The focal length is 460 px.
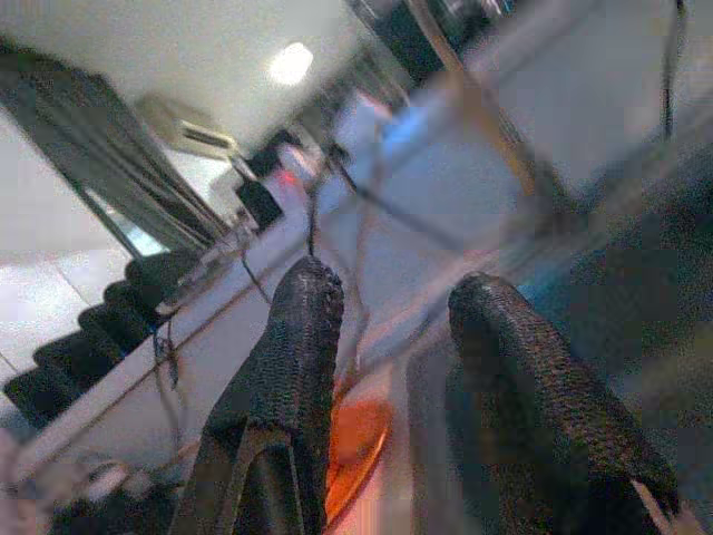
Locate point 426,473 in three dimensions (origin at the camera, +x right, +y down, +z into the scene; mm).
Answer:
(49, 146, 321)

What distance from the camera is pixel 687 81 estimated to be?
1.663 ft

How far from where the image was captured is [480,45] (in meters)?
0.507

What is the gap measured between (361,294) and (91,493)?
43.8 centimetres

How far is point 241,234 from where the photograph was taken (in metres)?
0.607

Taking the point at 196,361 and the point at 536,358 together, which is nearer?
the point at 536,358

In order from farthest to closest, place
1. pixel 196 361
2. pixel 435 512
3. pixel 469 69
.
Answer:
pixel 196 361
pixel 469 69
pixel 435 512

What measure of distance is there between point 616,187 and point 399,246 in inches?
10.18

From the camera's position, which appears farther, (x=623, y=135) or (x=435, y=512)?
(x=623, y=135)

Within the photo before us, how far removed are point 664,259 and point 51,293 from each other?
1142 millimetres

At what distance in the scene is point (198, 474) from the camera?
0.058 metres

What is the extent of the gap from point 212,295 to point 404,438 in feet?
1.053

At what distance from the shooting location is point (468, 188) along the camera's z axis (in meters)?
0.544

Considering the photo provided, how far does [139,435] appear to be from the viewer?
2.086 feet

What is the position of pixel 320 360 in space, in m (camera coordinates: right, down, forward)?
(-0.006, 0.015, 0.074)

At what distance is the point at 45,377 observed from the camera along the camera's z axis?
26.60 inches

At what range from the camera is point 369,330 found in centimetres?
58.4

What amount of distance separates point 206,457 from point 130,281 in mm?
668

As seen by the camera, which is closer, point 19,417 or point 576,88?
point 576,88

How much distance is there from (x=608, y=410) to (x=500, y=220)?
514 mm

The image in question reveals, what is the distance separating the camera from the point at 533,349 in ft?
0.231

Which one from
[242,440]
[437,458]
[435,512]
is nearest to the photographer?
[242,440]

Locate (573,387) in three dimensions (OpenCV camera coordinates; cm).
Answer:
(3.1, 1.7, 6.4)
